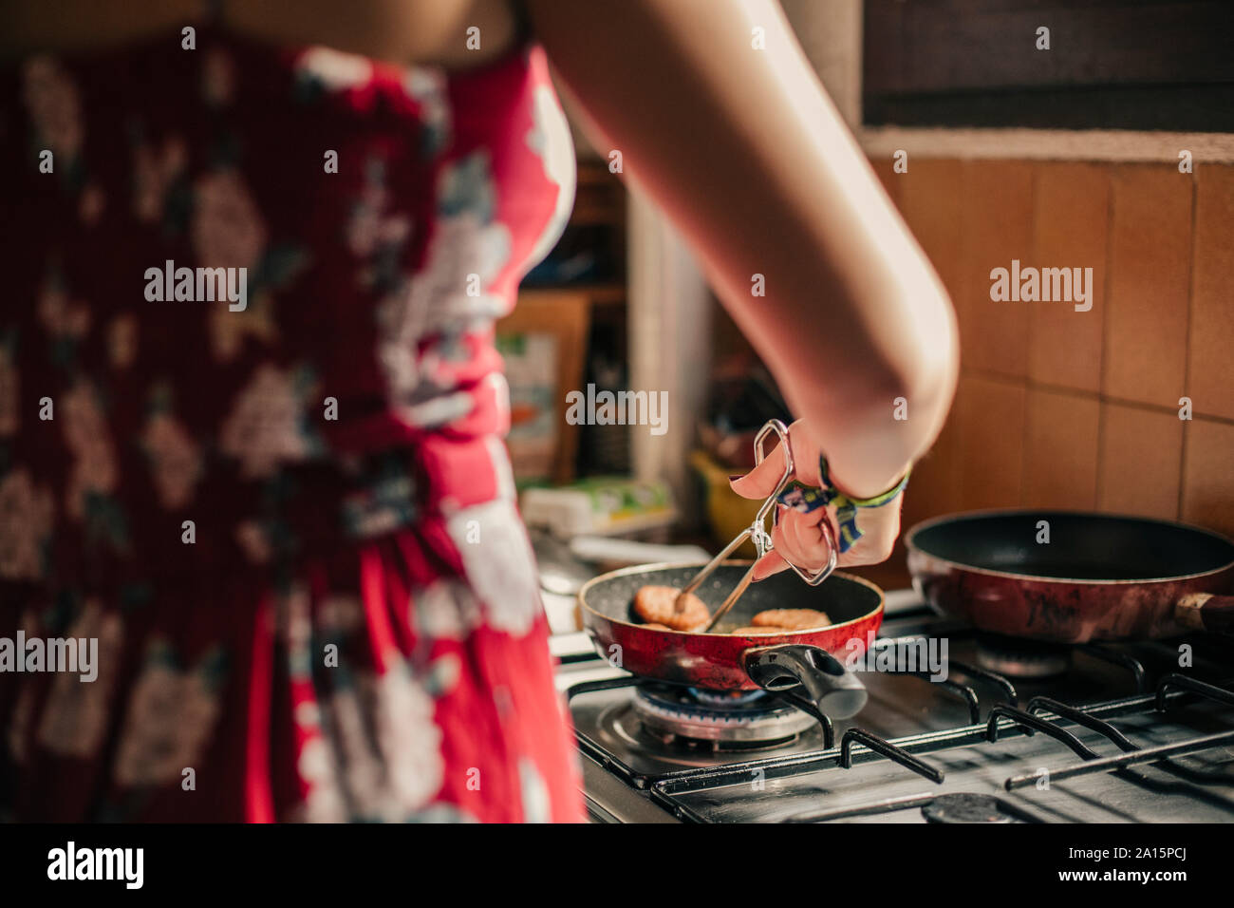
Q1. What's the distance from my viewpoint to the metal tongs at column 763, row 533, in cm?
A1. 139.8 centimetres.

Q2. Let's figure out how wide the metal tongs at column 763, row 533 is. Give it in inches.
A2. 2.5 inches.

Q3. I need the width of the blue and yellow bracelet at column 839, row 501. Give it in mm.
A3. 64 millimetres.

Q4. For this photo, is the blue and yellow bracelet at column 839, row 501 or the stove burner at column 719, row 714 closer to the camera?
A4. The blue and yellow bracelet.

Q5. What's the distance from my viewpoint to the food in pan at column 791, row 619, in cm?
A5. 157.4 centimetres.

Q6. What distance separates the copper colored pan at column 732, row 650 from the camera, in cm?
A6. 145.7 centimetres.

